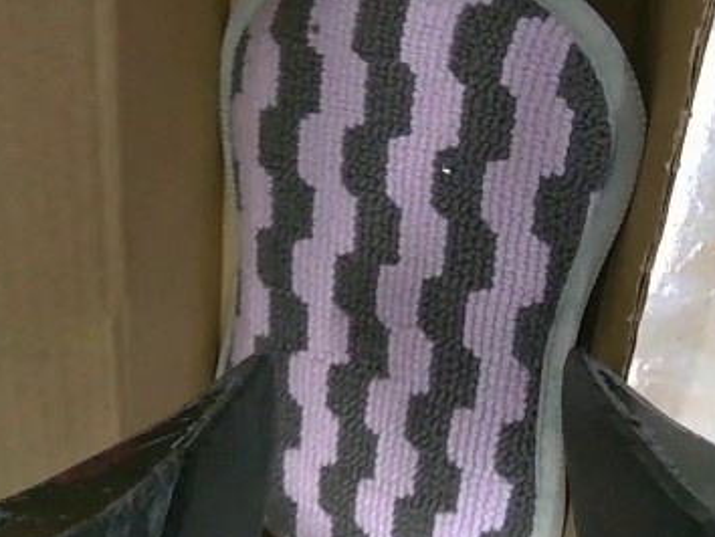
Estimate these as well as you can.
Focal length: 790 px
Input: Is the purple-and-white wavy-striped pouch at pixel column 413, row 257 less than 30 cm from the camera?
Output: yes
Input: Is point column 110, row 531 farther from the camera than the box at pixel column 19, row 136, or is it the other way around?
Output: box at pixel column 19, row 136
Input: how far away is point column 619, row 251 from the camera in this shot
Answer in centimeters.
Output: 14.8
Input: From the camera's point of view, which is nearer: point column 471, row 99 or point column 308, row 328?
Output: point column 471, row 99
